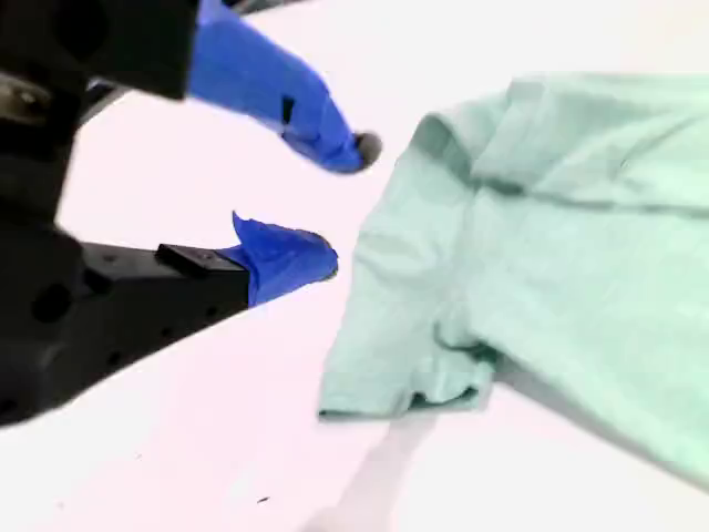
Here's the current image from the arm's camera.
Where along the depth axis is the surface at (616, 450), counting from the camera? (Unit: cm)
It's roughly 12.6 cm from the lens.
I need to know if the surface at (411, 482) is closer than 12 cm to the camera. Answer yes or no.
no
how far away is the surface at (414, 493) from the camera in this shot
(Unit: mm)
Looks like 142 mm.
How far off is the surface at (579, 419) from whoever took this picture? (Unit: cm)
The surface at (579, 419) sits about 13.5 cm away.
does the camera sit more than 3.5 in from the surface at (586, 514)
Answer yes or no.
yes
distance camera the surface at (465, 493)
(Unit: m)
The depth is 0.135 m.
